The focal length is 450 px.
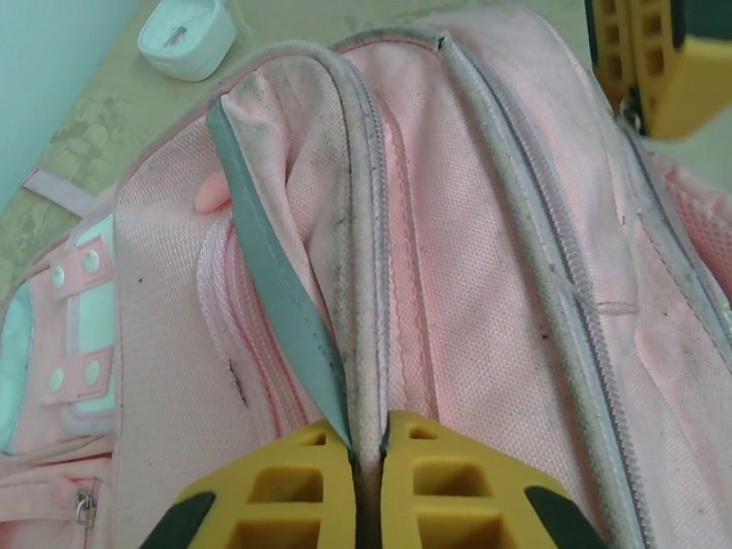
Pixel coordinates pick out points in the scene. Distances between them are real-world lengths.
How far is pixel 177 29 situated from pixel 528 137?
0.504m

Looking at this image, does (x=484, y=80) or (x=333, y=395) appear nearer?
(x=333, y=395)

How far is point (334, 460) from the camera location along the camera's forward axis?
0.071 metres

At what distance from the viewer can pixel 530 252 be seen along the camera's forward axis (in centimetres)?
9.8

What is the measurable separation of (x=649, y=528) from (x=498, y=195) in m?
0.074

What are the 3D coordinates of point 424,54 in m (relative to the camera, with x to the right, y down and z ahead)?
(0.017, -0.059, 0.121)

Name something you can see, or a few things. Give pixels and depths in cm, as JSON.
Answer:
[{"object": "grey trim strip", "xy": [280, 297], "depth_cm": 9.6}]

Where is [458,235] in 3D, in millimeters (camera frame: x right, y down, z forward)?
(23, -9, 104)

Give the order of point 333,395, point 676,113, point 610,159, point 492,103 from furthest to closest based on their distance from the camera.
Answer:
point 676,113 > point 610,159 > point 492,103 > point 333,395

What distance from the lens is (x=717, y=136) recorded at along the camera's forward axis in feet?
1.116

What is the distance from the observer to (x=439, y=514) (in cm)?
5.8

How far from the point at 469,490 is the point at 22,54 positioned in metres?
0.668

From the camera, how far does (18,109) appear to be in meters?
0.518

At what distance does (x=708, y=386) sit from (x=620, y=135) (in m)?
0.085

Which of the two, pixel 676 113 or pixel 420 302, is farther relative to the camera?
pixel 676 113

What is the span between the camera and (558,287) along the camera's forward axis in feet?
0.312

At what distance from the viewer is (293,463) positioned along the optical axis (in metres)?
0.071

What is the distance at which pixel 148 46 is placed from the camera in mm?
482
